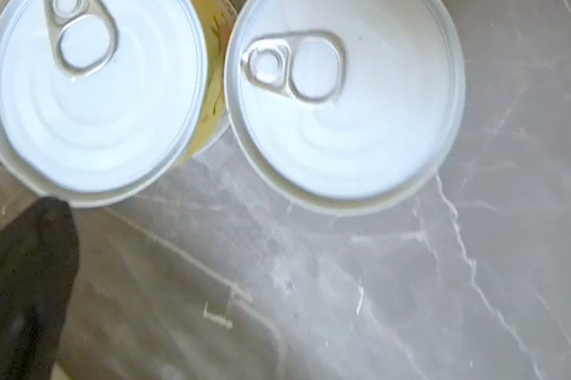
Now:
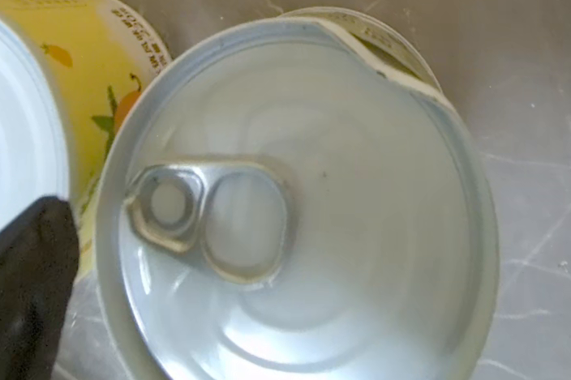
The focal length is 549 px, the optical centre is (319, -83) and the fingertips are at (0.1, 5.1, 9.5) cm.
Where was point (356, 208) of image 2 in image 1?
[381, 54]
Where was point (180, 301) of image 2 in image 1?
[278, 121]
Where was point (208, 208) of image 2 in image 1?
[292, 65]
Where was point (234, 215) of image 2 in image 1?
[308, 68]
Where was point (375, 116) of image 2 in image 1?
[388, 0]
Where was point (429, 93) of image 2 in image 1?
out of view
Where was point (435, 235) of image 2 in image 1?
[427, 65]
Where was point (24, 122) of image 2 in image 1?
[173, 26]
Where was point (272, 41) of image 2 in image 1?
out of view
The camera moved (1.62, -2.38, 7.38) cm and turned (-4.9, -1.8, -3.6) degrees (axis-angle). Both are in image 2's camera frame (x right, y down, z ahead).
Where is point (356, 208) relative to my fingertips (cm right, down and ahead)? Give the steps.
In image 1: (381, 54)
Lens distortion: small
With the camera's turn undone = (381, 54) rotated by (4.9, 1.8, 3.6) degrees = (390, 10)
Shift in y = 10 − 208 = -198 px
Pixels from centre = 10 − (-83) = 93 px
Depth = (focal length × move down − pixels from centre × move ahead) / shift = (549 × (-2.38) − 93 × 7.38) / (-198) = (-1306.62 − 686.34) / (-198) = -1992.96 / (-198) = 10.1 cm
Right of the camera ≈ 0.7 cm
Down from the camera ≈ 5.0 cm
From the fingertips = (right, down, depth) − fingertips = (0.7, 5.0, 10.1) − (0.1, 5.1, 9.5) = (0.6, -0.1, 0.6) cm
Between the fingers? maybe
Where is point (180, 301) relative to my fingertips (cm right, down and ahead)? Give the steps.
In image 1: (278, 121)
Lens distortion: small
With the camera's turn undone = (278, 121) rotated by (4.9, 1.8, 3.6) degrees = (285, 66)
Shift in y = 66 − 301 = -235 px
Pixels from centre = 66 − (-83) = 149 px
Depth = (focal length × move down − pixels from centre × move ahead) / shift = (549 × (-2.38) − 149 × 7.38) / (-235) = (-1306.62 − 1099.62) / (-235) = -2406.24 / (-235) = 10.2 cm
Right of the camera ≈ -2.6 cm
Down from the camera ≈ 6.6 cm
From the fingertips = (right, down, depth) − fingertips = (-2.6, 6.6, 10.2) − (0.1, 5.1, 9.5) = (-2.7, 1.5, 0.7) cm
Between the fingers? no
